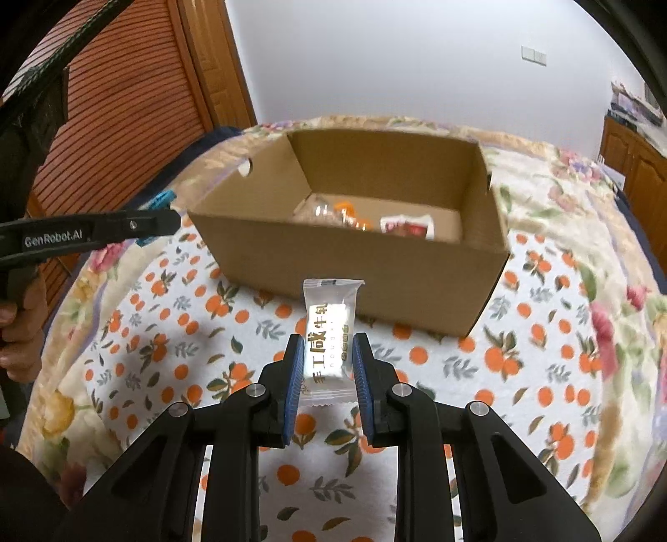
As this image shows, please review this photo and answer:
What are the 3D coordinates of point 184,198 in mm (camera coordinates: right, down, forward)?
(-344, -189, 532)

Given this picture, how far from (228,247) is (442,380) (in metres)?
0.26

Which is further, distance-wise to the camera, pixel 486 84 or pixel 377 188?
pixel 486 84

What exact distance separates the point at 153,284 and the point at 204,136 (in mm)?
665

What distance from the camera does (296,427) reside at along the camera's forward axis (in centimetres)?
20.4

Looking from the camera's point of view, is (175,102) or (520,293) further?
(175,102)

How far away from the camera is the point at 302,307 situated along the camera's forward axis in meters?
0.30

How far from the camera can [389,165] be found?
1.188ft

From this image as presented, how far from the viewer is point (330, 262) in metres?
0.22

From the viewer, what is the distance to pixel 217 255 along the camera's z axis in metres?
0.29

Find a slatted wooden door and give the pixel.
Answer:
(117, 109)

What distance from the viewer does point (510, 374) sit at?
19.5cm

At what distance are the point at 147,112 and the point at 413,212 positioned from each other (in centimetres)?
84.7

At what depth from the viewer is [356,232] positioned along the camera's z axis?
0.593ft

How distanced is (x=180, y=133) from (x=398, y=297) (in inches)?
36.04

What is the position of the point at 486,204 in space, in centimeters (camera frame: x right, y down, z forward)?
(15.9, -7.1, 21.3)

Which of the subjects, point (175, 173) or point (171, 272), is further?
point (175, 173)

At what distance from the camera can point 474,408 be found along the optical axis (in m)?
0.06
